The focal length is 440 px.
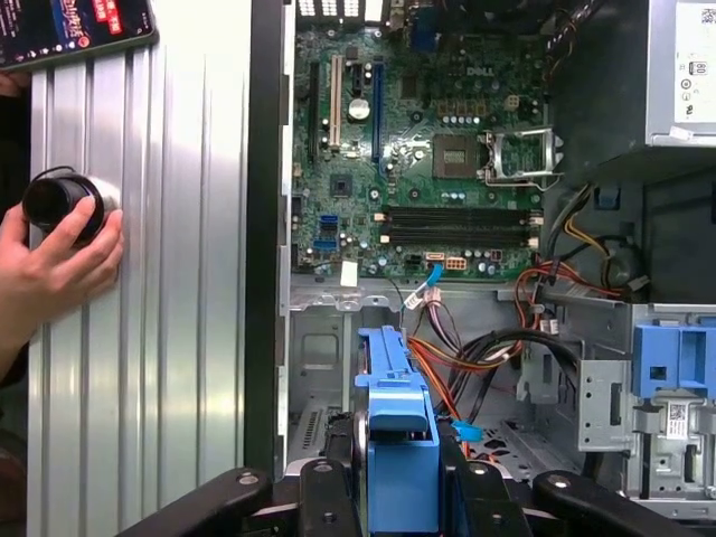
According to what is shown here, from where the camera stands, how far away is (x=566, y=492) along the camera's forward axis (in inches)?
3.99

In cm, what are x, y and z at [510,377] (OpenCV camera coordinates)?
(15.4, 10.5, 44.5)

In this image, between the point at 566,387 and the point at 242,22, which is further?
the point at 242,22

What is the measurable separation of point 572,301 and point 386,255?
6.55 inches

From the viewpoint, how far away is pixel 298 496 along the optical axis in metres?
0.10

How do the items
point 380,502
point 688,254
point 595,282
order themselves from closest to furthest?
1. point 380,502
2. point 688,254
3. point 595,282

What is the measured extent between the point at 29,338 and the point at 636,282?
0.60 m

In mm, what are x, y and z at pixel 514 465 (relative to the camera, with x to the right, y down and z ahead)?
(128, 157, 359)

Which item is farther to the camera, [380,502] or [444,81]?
[444,81]

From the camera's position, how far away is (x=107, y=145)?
1.445 ft

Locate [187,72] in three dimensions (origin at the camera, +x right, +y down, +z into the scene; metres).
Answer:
(-0.171, -0.202, 0.440)

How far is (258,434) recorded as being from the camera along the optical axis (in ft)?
0.89

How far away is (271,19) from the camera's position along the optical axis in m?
0.27

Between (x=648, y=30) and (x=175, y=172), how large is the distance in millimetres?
409

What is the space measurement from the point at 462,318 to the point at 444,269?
55 millimetres

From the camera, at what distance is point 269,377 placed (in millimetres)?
272

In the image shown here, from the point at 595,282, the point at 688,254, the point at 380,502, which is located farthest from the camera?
the point at 595,282

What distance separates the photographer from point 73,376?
0.44 meters

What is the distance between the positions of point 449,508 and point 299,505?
0.140 ft

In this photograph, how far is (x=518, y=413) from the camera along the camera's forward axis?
0.45 m

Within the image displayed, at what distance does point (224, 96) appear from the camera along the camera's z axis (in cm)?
44.1

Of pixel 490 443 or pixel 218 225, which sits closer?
pixel 490 443

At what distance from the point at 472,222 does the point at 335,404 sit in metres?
0.22
